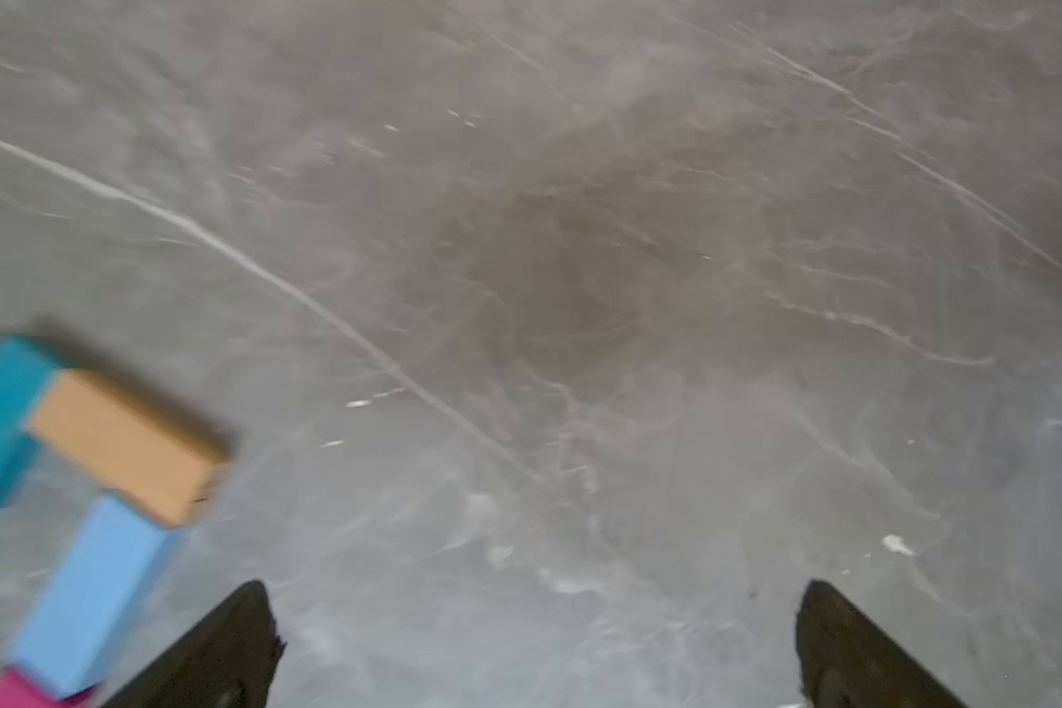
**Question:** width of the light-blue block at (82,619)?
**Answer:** The light-blue block at (82,619): about 3.3 centimeters.

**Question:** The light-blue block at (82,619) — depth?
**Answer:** 19.4 centimeters from the camera.

